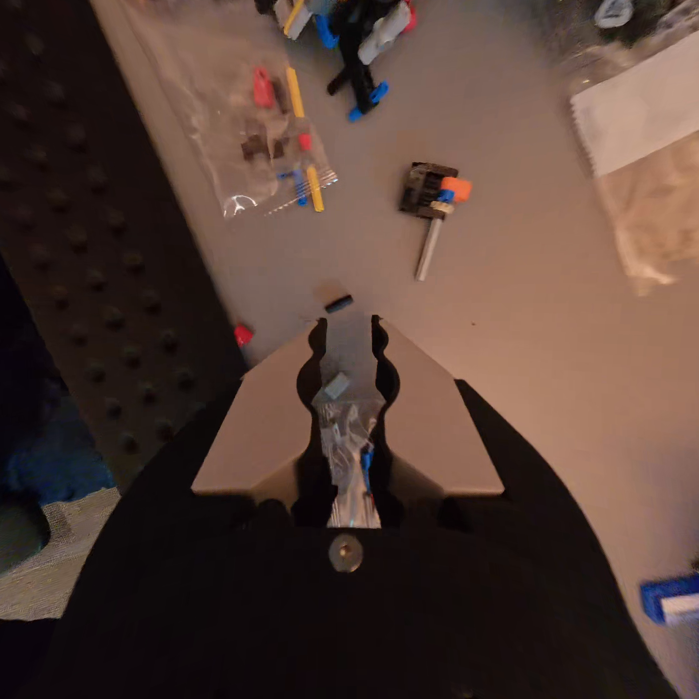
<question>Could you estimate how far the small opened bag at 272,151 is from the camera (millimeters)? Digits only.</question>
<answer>154</answer>
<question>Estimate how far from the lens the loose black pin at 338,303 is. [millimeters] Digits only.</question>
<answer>164</answer>
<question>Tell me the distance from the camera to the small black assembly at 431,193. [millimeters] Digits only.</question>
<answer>147</answer>
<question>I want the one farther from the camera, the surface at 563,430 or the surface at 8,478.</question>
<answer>surface at 8,478</answer>
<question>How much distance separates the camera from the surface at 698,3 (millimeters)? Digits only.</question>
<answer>135</answer>
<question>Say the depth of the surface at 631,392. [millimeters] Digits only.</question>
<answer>162</answer>
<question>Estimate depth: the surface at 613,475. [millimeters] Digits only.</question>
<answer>168</answer>
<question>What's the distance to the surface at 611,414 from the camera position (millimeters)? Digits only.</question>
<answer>164</answer>
